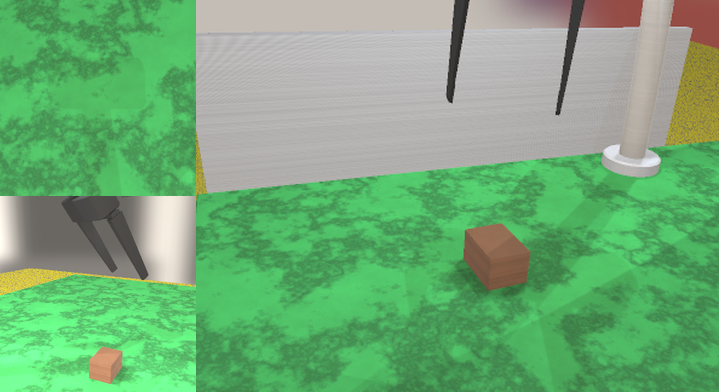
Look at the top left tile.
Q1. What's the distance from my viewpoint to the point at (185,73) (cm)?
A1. Approximately 37.8 cm.

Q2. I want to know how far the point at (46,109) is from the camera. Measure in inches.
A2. It's about 15.3 in away.

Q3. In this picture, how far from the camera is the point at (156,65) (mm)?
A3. Depth: 390 mm.

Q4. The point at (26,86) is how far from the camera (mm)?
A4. 408 mm, roughly.

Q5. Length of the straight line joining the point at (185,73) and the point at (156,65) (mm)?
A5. About 40 mm.

